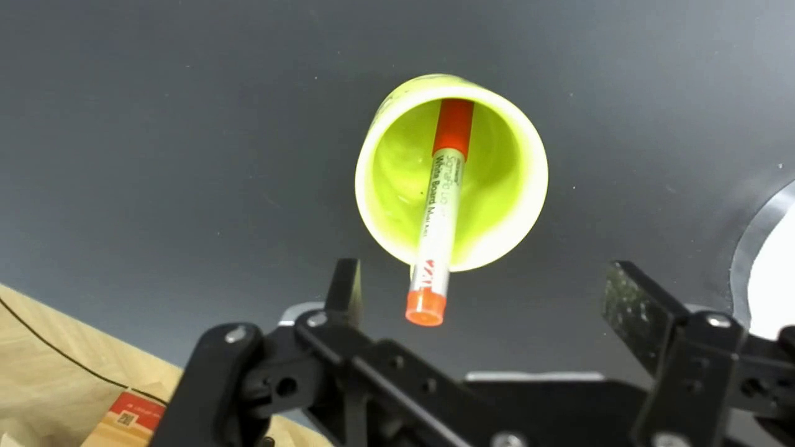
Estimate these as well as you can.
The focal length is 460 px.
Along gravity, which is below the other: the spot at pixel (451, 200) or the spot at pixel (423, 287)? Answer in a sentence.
Of the spot at pixel (451, 200) and the spot at pixel (423, 287), the spot at pixel (451, 200) is lower.
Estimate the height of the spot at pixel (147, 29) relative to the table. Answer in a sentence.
Relative to the table, the height of the spot at pixel (147, 29) is 0.0 cm.
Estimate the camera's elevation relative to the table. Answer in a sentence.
The camera is 28.9 cm above the table.
